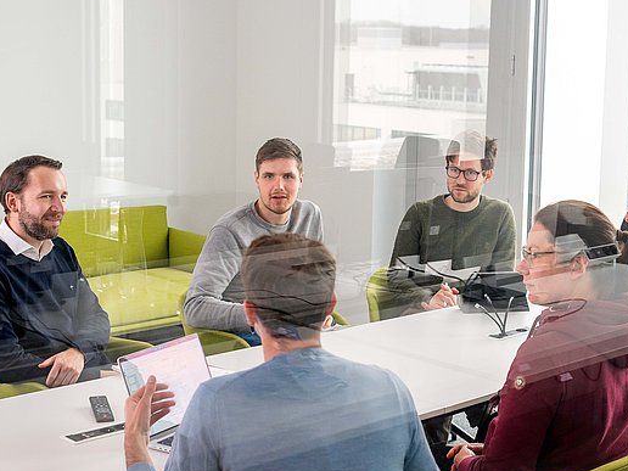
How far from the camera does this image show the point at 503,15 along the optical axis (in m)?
2.09

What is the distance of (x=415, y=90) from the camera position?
185cm

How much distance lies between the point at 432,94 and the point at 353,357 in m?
0.53

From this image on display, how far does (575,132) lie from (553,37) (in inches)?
10.1

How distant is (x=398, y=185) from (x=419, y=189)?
8 cm

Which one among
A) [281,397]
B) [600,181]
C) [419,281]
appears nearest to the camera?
[281,397]

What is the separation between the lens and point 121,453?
160 cm

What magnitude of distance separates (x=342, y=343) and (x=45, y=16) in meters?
0.79

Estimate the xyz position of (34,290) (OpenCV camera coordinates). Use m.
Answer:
(-0.37, 0.07, 1.33)

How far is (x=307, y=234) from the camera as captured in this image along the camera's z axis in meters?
1.68

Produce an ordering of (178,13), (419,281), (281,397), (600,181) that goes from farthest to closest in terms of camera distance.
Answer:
(600,181) → (419,281) → (281,397) → (178,13)

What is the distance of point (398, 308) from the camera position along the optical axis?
76.7 inches

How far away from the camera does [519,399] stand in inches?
89.2

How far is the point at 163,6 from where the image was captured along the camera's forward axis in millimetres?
1384

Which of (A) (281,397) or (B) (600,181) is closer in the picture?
(A) (281,397)

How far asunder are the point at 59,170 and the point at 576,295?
4.87ft

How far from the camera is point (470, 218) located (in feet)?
6.93

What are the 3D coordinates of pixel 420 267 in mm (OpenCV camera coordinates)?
(218, 65, 2020)

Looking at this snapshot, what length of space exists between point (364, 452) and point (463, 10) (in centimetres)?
89

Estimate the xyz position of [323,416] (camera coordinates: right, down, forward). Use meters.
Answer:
(0.02, 0.32, 1.74)

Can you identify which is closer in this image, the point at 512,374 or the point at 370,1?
the point at 370,1

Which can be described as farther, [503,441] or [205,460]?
[503,441]

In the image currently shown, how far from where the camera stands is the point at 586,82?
243 centimetres
